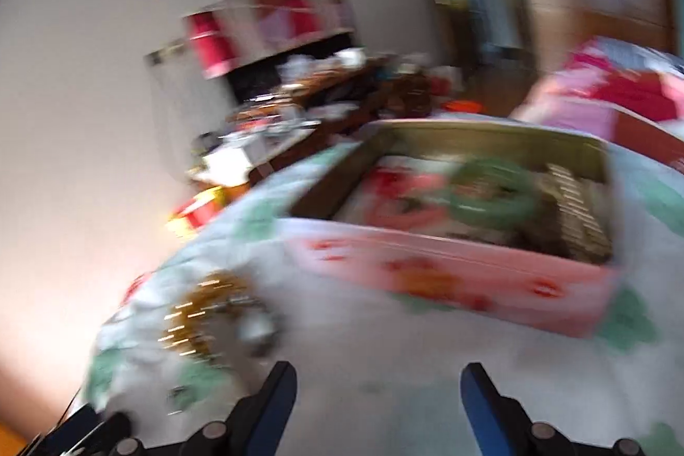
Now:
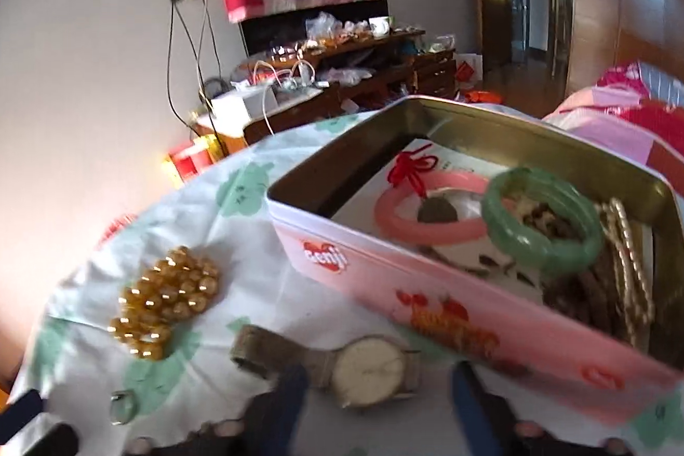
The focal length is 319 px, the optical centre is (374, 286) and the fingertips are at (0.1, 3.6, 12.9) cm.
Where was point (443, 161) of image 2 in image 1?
[414, 169]
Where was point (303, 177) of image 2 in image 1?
[308, 200]
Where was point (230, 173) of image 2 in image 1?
[244, 211]
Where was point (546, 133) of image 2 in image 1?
[488, 128]
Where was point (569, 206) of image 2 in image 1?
[511, 178]
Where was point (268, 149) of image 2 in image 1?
[273, 186]
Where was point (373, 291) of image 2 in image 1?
[368, 268]
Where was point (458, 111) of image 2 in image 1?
[419, 127]
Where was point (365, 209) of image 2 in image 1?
[359, 215]
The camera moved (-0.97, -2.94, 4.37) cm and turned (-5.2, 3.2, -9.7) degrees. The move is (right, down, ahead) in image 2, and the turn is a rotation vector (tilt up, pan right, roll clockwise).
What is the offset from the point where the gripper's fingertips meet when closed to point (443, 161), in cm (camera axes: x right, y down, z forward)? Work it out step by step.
Same point in image 1: (414, 169)
Lens distortion: small
Without the rotation = (414, 169) rotated by (5.2, -3.2, 9.7) degrees = (419, 143)
Shift in x = 419 - 443 = -24 px
Pixels from centre = 419 - 374 = 45 px
Depth = (focal length * move right - pixels from centre * move ahead) / shift = (319 * (-0.97) - 45 * 4.37) / (-24) = (-309.43 - 196.65) / (-24) = -506.08 / (-24) = 21.1 cm
Right of the camera ≈ 5.0 cm
Down from the camera ≈ -8.9 cm
From the fingertips = (right, down, depth) - fingertips = (5.0, -8.9, 21.1) - (0.1, 3.6, 12.9) = (4.9, -12.5, 8.2) cm
Would the fingertips close on that exact spot? no
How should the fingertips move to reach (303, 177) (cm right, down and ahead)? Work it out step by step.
Same point in image 1: (308, 200)
Lens distortion: small
Without the rotation = (308, 200) rotated by (5.2, -3.2, 9.7) degrees = (306, 155)
Shift in y = 155 - 177 = -22 px
Pixels from centre = 155 - 286 = -131 px
Depth = (focal length * move down - pixels from centre * move ahead) / shift = (319 * (-2.94) - (-131) * 4.37) / (-22) = (-937.86 - (-572.47)) / (-22) = -365.39 / (-22) = 16.6 cm
Right of the camera ≈ -3.9 cm
Down from the camera ≈ -6.0 cm
From the fingertips = (right, down, depth) - fingertips = (-3.9, -6.0, 16.6) - (0.1, 3.6, 12.9) = (-4.0, -9.6, 3.7) cm
Would the fingertips close on that exact spot? no
